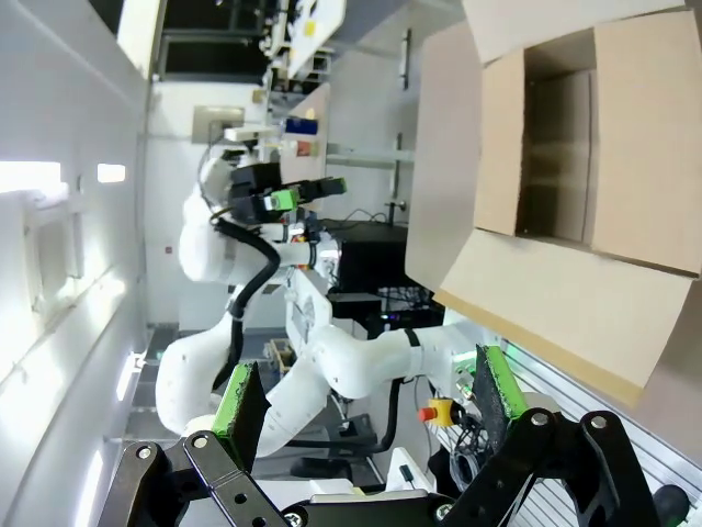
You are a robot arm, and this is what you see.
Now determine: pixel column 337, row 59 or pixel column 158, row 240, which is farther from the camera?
Pixel column 158, row 240.

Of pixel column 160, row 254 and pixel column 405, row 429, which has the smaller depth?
Pixel column 405, row 429.

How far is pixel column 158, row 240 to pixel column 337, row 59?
Approx. 3.34 meters.

